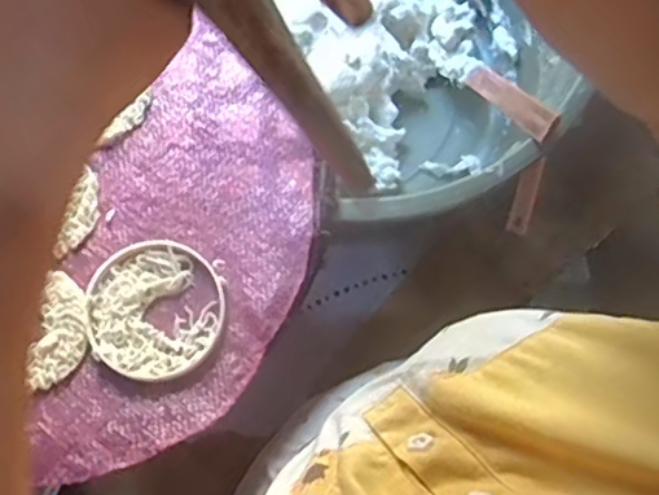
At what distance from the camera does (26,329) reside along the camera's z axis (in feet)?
0.65

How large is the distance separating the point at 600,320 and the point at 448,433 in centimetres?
8.3

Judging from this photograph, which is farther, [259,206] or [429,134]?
[429,134]

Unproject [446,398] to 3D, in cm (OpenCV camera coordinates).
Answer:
(5.2, 6.7, 32.3)

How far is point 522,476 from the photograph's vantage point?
29.0 centimetres

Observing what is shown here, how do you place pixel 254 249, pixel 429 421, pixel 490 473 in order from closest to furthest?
1. pixel 490 473
2. pixel 429 421
3. pixel 254 249

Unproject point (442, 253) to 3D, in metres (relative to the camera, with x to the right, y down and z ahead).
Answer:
(0.104, 0.005, 0.668)

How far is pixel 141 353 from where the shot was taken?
17.32 inches

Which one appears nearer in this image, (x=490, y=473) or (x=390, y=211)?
(x=490, y=473)

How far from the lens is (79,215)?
475 mm

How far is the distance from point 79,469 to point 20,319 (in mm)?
250

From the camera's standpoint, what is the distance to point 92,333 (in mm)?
442

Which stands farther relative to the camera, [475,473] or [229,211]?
[229,211]

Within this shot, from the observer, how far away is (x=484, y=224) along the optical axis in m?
0.68

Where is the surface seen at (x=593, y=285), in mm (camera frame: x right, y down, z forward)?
(328, 47, 905)

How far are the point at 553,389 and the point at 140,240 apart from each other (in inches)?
11.11

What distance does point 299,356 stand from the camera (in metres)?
0.64

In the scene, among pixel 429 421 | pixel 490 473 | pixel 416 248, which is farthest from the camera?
pixel 416 248

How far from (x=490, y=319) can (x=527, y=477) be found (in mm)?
105

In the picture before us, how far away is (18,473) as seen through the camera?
0.23 meters

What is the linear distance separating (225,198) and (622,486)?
1.020 feet

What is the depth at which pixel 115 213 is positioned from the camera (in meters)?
0.48
